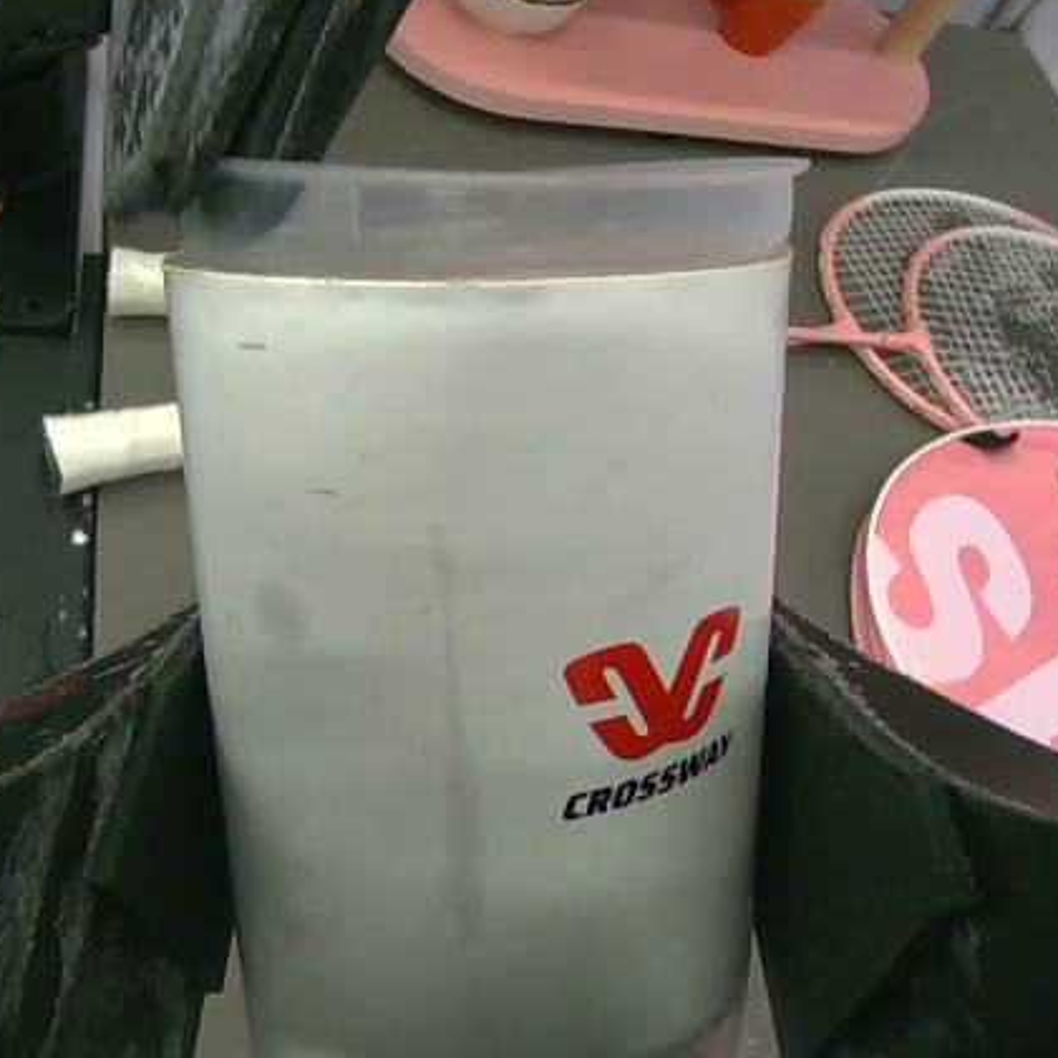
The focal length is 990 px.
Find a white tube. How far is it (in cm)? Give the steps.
Pixel: (99, 447)
Edges: (110, 412), (119, 480)
Span in pixels = √((119 - 110)² + (480 - 412)²) = 69 px
Actual span ≈ 2.6 cm
Depth = focal length × actual span / span in pixels = 990 × 2.6 / 69 = 37.3 cm
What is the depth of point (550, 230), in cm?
7.4
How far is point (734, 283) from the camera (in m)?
0.082
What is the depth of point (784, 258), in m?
0.091
